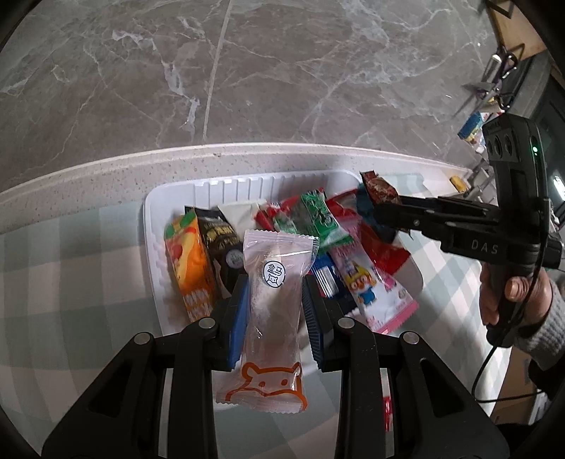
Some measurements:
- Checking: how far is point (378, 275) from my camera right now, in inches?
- Roughly 7.1 inches from the viewpoint.
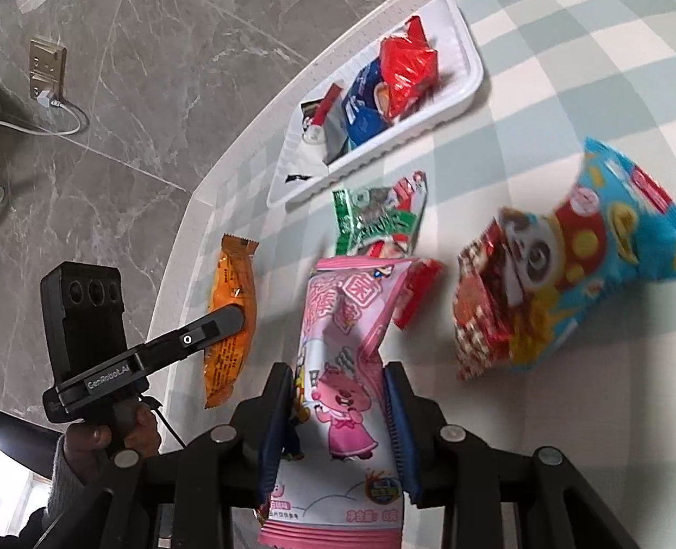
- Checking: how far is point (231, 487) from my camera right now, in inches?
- Roughly 2.4 inches from the viewpoint.
